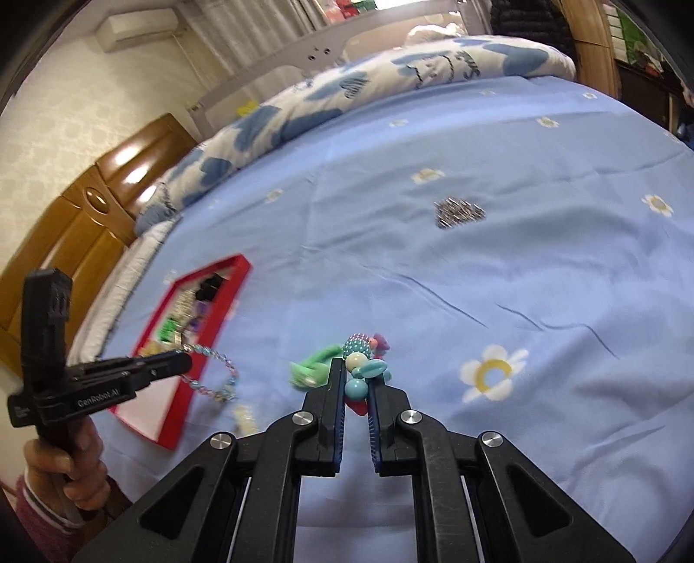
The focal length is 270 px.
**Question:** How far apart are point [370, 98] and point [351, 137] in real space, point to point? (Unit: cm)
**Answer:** 25.4

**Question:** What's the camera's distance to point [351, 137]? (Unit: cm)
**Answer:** 59.1

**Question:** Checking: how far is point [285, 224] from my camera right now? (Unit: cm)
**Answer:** 41.6

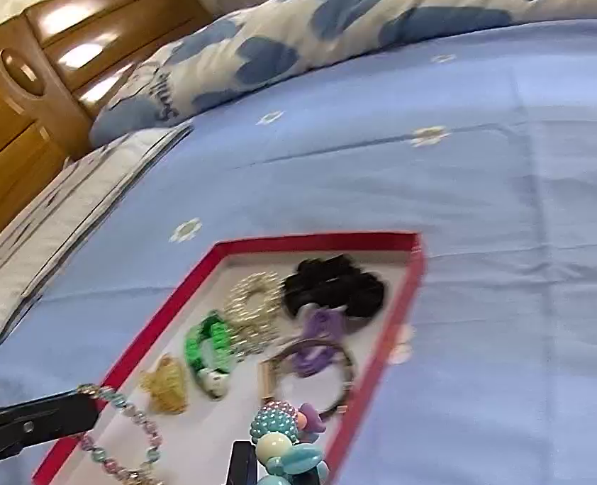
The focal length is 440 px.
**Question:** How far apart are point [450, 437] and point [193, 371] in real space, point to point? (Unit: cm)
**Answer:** 20.6

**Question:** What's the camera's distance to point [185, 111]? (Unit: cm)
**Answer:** 100.2

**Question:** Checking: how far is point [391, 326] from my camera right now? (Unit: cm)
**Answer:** 26.8

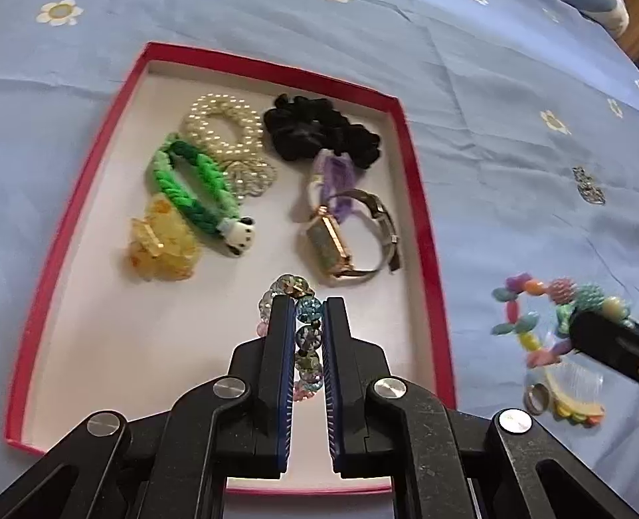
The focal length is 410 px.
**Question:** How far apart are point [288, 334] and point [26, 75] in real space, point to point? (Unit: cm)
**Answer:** 30.4

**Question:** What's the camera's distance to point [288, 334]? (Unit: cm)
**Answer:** 10.4

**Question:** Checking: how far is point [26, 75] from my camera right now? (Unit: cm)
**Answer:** 23.8

